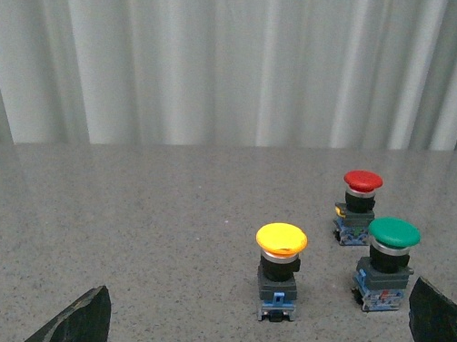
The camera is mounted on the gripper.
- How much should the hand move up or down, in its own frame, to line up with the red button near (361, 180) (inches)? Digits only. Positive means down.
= 3.2
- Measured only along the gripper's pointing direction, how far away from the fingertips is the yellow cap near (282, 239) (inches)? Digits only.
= 5.9
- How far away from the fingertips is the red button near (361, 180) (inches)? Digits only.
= 11.7
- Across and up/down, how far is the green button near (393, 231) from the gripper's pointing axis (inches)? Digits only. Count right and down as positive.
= 4.9, 3.2
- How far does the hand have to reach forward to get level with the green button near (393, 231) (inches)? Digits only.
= 6.2
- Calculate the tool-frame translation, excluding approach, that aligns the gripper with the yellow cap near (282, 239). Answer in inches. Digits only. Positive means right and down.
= 1.4, 3.3
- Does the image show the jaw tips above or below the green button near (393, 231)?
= below
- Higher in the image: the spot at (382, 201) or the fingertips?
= the spot at (382, 201)
